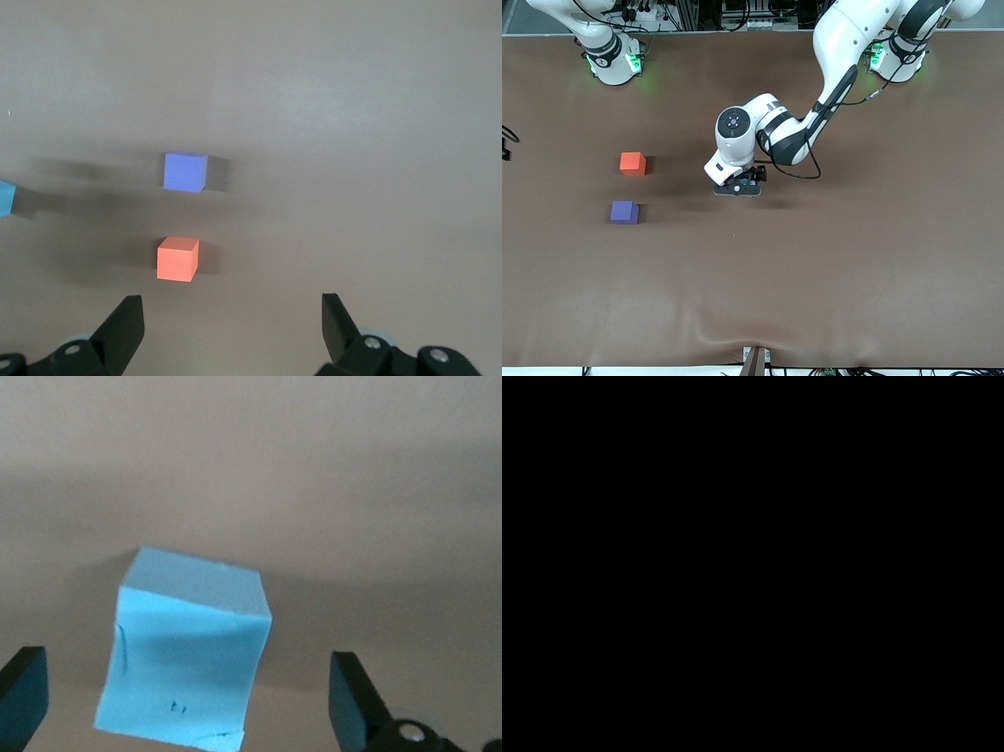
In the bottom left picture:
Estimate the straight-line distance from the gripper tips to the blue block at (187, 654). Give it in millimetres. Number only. 13
